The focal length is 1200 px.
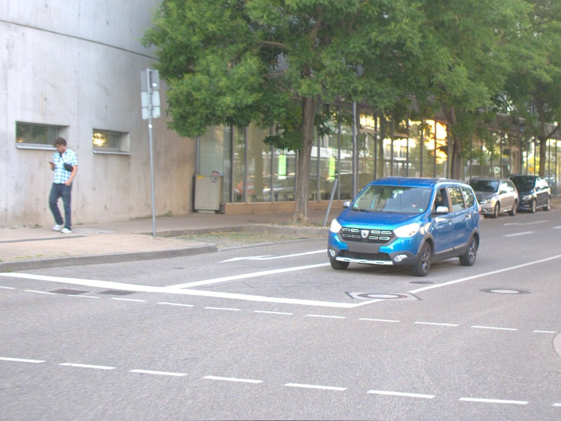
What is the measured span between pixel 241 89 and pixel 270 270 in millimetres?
6472

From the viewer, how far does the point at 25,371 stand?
1024cm

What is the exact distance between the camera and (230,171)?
3621 centimetres

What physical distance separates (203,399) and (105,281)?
9.64m

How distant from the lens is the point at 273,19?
26.2 metres

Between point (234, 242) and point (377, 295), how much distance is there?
392 inches

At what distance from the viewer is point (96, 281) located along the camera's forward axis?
1842 cm

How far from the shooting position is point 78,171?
2466cm

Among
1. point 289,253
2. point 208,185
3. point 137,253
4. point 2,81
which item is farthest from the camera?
point 208,185

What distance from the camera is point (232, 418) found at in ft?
27.3

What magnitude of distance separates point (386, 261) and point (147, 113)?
37.2ft

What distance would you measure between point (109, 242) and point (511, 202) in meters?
24.2

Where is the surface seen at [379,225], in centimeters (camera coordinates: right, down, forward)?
(169, 25, 2052)

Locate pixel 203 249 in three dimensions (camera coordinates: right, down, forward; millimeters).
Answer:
(-1533, 773, 24070)

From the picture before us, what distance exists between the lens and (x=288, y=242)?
93.6ft

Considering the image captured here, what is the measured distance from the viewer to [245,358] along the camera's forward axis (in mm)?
11481

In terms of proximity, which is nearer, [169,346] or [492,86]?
[169,346]

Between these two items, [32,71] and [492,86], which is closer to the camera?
[32,71]

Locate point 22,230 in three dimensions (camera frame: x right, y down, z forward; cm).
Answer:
(-525, 40, 2445)

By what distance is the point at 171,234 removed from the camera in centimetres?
2692

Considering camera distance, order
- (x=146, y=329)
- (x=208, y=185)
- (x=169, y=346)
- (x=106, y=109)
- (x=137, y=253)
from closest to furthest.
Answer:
(x=169, y=346), (x=146, y=329), (x=137, y=253), (x=106, y=109), (x=208, y=185)

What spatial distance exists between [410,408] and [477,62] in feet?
77.0

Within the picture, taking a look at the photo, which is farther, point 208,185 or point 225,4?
point 208,185
